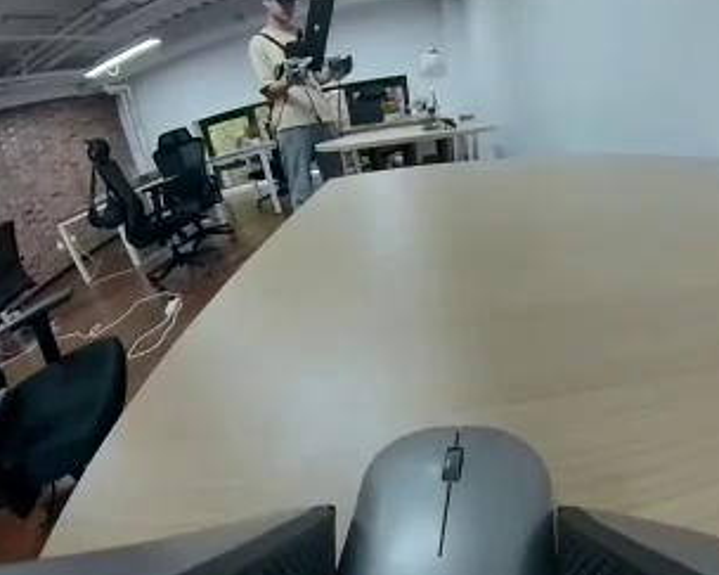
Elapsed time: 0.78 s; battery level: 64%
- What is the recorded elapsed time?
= The recorded elapsed time is 0.78 s.
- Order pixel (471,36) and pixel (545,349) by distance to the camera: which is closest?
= pixel (545,349)
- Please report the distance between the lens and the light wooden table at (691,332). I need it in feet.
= 0.5
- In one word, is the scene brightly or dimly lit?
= Brightly
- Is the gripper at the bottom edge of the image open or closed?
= Open, around an object
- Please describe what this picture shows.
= A grey computer mouse sits between the gripper's jaws above a light wooden table, in an office with black chairs, other desks and a person standing in the background.
